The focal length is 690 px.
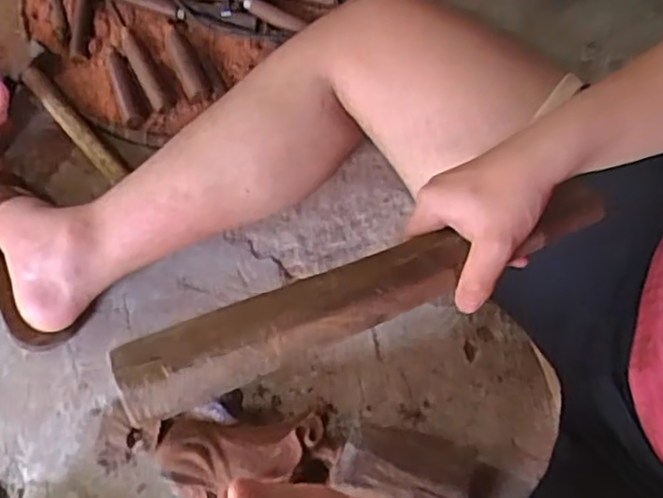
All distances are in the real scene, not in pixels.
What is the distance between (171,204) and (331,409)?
0.27 metres

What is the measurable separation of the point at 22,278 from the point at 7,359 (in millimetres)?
114

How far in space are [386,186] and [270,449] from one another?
0.33 metres

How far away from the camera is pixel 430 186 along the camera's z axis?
1.542 feet

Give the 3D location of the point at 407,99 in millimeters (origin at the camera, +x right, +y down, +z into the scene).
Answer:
(71, -139, 644)

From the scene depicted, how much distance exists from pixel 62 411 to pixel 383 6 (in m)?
0.53

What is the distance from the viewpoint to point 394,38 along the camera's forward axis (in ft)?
2.16

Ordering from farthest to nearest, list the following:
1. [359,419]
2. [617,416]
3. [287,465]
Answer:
1. [359,419]
2. [287,465]
3. [617,416]

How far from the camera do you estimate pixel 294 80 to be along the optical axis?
678 millimetres

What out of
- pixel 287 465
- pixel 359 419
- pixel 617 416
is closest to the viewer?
pixel 617 416

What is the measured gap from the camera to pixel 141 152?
836 millimetres

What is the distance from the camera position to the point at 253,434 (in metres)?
0.66

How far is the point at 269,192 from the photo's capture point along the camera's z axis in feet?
2.28

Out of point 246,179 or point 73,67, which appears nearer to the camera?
point 246,179

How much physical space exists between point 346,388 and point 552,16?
0.50 m

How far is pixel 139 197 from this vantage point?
69.8cm

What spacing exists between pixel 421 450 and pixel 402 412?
0.10 metres

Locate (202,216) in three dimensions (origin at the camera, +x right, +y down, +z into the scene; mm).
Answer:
(-129, -32, 691)

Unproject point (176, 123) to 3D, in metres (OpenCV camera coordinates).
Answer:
(-0.188, -0.153, 0.837)

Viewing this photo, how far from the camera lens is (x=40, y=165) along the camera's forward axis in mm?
844

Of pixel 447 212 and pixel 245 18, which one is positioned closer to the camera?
pixel 447 212

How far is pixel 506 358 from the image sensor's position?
71.7 centimetres

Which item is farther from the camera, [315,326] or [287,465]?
[287,465]
